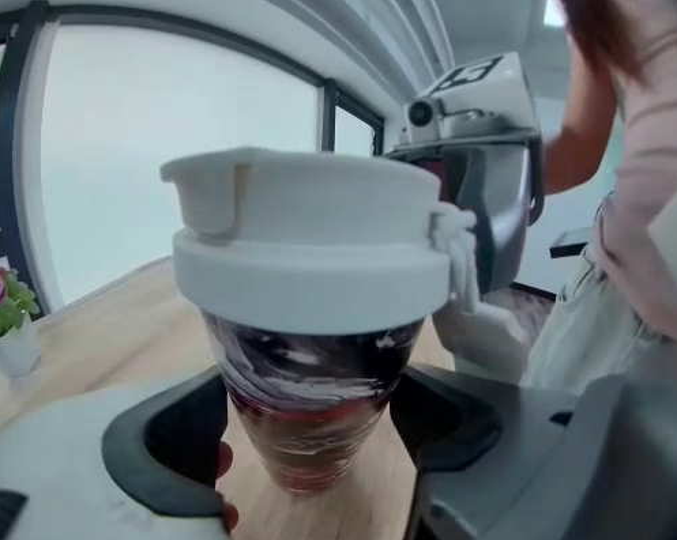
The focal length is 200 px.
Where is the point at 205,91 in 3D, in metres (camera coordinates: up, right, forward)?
(0.833, -0.578, 0.637)

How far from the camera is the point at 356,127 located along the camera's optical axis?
1625 mm

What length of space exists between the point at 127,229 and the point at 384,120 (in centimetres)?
235.7

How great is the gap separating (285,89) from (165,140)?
2.615ft

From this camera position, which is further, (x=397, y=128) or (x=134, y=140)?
(x=397, y=128)

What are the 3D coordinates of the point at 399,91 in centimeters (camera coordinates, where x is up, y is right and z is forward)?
(161.3, 61.4, 152.4)

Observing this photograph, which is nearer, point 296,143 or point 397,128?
point 296,143

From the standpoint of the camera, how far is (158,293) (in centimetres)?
31.4

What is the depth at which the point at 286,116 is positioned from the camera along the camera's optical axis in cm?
105.1

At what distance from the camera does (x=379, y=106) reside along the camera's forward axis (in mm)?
1604

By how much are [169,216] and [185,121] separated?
0.438m

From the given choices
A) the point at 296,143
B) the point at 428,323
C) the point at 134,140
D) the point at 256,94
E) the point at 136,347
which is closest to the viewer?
the point at 136,347

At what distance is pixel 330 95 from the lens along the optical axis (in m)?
1.204

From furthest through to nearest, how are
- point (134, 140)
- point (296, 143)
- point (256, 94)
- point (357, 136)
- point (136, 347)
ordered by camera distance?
point (357, 136) > point (296, 143) > point (256, 94) > point (134, 140) > point (136, 347)

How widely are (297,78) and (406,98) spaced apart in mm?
1239

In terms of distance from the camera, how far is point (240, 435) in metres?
0.136

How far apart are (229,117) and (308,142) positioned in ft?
1.944

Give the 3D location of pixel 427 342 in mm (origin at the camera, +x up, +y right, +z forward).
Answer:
(-109, 137, 299)

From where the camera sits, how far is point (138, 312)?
248 millimetres

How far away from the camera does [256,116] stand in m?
0.898

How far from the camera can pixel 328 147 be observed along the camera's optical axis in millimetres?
1339

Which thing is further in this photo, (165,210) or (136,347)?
(165,210)

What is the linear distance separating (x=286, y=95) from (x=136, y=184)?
3.249 ft
